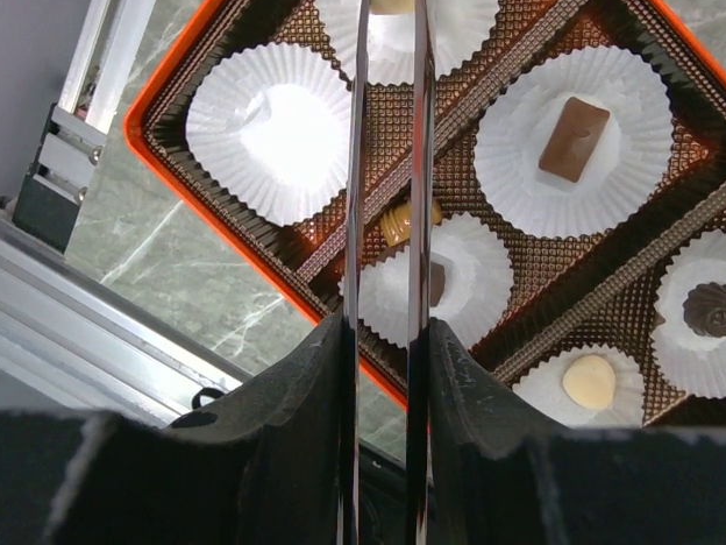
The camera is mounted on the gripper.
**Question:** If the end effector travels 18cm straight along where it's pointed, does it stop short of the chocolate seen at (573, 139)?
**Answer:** No.

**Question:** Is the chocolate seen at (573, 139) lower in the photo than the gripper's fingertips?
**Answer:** No.

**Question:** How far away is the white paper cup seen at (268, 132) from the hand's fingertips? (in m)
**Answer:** 0.160m.

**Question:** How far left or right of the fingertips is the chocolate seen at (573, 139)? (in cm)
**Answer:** Right: 8.3cm.

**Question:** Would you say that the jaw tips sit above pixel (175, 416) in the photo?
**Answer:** Yes.

